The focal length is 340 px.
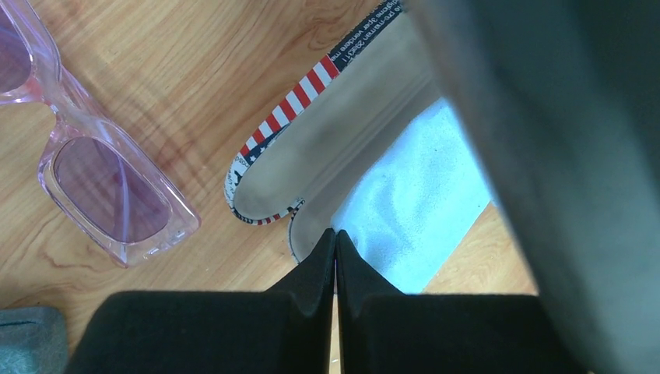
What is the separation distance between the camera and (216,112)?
17.2cm

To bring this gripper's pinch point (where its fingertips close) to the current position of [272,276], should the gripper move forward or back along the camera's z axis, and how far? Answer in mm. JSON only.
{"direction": "forward", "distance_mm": 45}

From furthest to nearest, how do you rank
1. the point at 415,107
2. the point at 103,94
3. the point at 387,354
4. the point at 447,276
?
the point at 447,276
the point at 415,107
the point at 103,94
the point at 387,354

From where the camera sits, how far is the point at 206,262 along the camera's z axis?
0.599ft

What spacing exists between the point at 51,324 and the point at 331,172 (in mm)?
150

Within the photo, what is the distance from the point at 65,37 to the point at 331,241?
15.1 centimetres

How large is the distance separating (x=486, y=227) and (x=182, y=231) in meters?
0.192

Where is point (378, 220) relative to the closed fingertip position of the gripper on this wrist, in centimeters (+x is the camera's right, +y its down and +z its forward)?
(2.1, -0.4, 1.3)

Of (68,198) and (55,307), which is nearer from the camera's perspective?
(68,198)

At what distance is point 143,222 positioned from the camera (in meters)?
0.151

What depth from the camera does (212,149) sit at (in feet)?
0.572

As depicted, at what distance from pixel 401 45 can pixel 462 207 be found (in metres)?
0.094

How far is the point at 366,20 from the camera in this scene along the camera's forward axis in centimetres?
13.8

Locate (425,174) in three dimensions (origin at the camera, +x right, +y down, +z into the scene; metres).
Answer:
(0.045, -0.008, 0.170)

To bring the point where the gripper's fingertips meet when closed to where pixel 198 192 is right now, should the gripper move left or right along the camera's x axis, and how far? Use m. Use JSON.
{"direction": "left", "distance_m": 0.072}

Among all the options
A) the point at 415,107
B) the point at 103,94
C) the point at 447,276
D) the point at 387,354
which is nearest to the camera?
the point at 387,354

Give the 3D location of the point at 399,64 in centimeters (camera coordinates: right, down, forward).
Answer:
(3.5, -6.8, 18.2)

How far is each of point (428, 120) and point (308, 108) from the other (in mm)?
59

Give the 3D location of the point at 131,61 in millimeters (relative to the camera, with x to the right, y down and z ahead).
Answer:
(-97, -61, 158)

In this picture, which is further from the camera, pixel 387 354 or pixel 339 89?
pixel 339 89

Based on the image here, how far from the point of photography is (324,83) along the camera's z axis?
0.434 ft

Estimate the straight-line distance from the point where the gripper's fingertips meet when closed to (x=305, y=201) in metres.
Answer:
0.039

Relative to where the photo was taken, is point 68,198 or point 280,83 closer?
point 68,198

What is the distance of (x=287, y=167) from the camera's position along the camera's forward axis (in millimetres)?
170

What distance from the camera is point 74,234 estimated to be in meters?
0.162

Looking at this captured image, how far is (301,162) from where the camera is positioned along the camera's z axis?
17.4 centimetres

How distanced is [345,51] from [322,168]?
0.065 m
